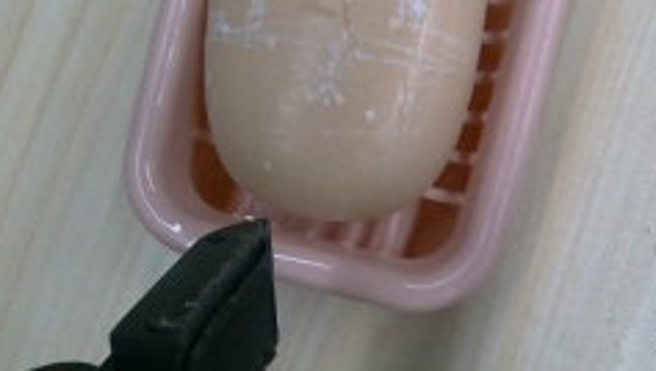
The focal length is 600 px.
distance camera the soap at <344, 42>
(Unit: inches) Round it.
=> ~5 inches.
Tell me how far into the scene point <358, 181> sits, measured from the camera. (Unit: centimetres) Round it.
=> ~12 centimetres.
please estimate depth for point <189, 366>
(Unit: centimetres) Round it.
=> ~7 centimetres.
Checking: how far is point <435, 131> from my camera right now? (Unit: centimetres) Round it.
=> ~12 centimetres.
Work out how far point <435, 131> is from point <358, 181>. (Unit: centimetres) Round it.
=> ~2 centimetres.
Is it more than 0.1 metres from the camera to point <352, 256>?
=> Yep.
